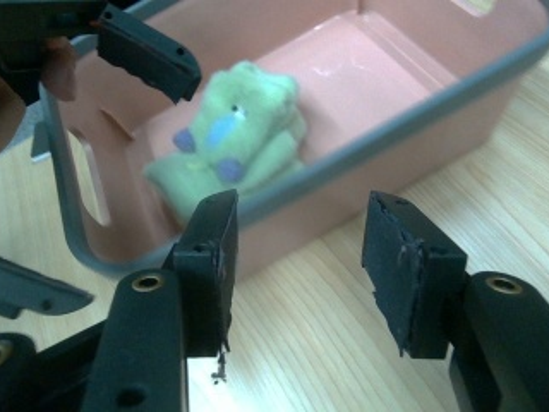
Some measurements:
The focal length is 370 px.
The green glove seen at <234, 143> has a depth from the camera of 23.5 centimetres.
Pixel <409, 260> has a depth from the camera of 7.6 centimetres.
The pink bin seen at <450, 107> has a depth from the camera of 17.2 centimetres.
